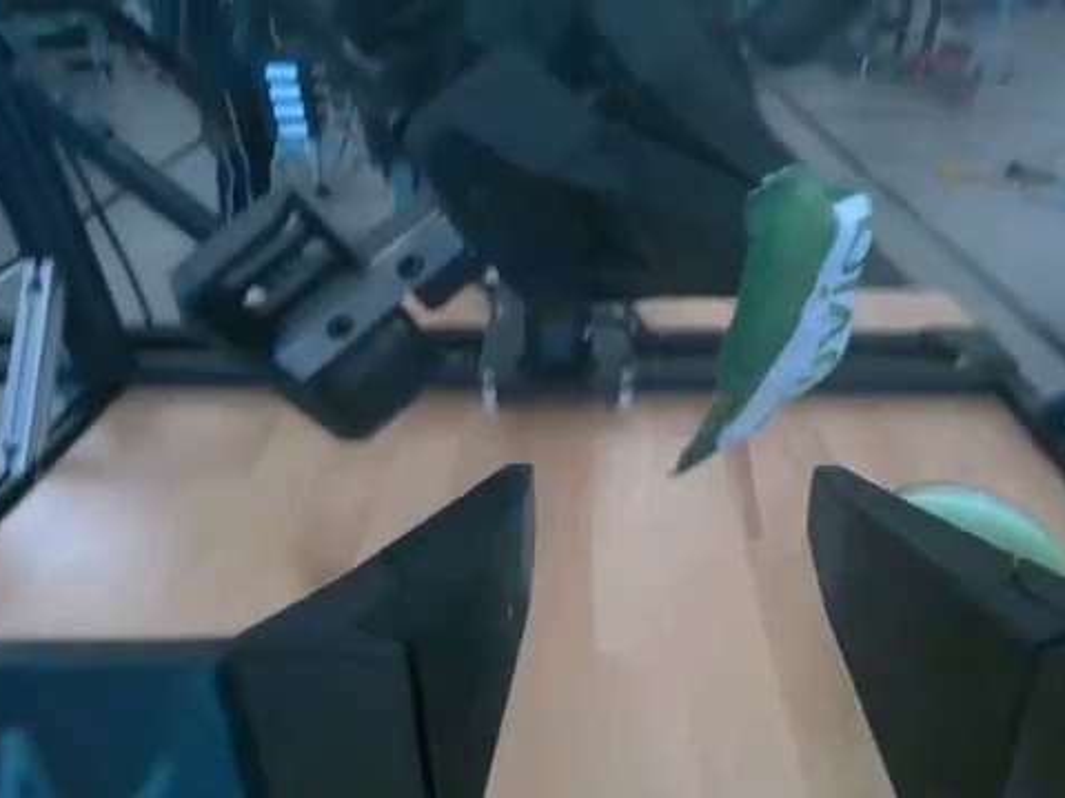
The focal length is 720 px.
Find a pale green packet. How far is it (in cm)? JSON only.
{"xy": [806, 213], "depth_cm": 10.6}
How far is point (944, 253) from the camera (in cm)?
311.5
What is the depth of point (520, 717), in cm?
35.1
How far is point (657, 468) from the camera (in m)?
0.514
